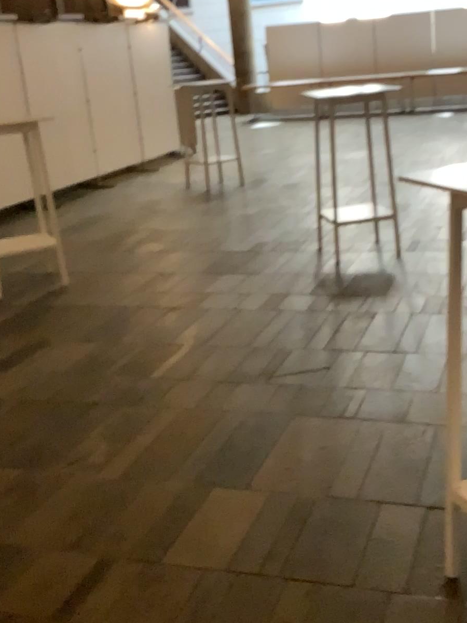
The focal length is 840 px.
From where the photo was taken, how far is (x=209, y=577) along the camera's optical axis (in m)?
2.59

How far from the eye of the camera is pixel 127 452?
3433 mm

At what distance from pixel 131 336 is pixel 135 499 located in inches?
67.9

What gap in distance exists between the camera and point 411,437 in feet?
10.9

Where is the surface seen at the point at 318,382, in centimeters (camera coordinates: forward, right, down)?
(389, 39, 33)

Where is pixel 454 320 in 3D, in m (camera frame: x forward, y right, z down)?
(2.76, 0.73, 0.03)

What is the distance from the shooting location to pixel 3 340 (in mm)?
4817

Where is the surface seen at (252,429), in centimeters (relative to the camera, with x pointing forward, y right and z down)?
(350, 8, 48)

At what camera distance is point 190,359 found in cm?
433

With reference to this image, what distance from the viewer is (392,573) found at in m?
2.52

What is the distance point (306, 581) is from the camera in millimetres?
2520

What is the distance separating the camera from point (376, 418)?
351 cm

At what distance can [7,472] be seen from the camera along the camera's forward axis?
133 inches
